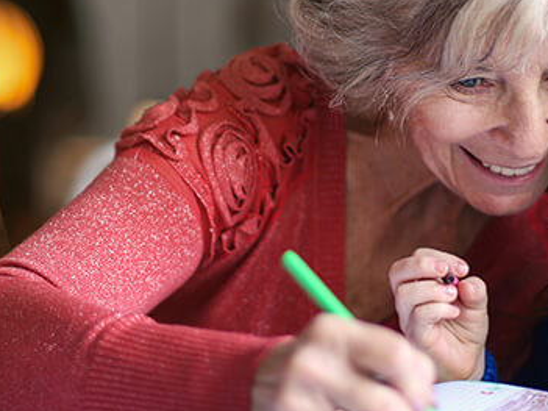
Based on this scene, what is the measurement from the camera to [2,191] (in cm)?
448

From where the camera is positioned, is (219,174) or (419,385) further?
(219,174)

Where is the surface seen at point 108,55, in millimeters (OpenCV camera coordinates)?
(-621, -564, 4525)

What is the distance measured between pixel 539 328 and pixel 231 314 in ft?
1.14

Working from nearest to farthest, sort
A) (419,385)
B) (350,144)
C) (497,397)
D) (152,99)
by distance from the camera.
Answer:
(419,385), (497,397), (350,144), (152,99)

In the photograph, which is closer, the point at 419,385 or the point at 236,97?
the point at 419,385

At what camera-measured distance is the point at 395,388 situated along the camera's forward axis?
77cm

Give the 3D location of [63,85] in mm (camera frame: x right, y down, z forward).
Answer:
(-778, -446, 4463)

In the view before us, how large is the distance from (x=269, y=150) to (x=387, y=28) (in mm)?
200

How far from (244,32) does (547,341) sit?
11.0ft

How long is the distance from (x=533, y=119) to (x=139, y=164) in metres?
0.40

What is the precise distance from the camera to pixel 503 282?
1.37 meters

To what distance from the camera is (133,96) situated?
4.58 m

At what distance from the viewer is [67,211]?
116 cm

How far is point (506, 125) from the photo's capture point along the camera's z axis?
1171 millimetres

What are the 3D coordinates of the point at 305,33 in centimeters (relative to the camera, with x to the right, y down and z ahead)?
(3, -19, 131)

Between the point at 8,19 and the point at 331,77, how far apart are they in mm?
3235

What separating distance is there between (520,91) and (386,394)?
480mm

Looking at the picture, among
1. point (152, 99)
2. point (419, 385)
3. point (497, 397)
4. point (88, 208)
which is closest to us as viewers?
point (419, 385)

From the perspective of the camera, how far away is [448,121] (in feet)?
3.90

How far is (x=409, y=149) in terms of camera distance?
138 centimetres

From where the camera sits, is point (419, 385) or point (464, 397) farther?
point (464, 397)

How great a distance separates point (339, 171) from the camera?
4.48ft
